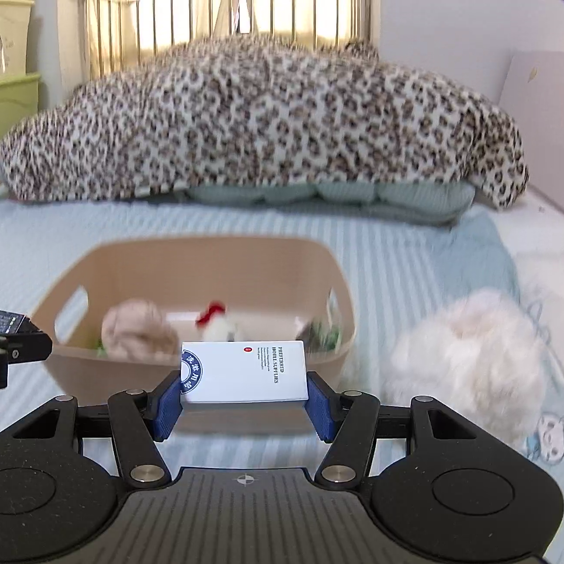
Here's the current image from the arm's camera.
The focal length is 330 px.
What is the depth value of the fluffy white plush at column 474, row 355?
I'd say 22.8 centimetres.
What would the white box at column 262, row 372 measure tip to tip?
Somewhere around 5.2 centimetres.
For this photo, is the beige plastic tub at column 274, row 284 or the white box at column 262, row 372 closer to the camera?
The white box is closer to the camera.
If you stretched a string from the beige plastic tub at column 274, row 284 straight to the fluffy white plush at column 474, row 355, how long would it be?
My estimate is 24.8 centimetres.
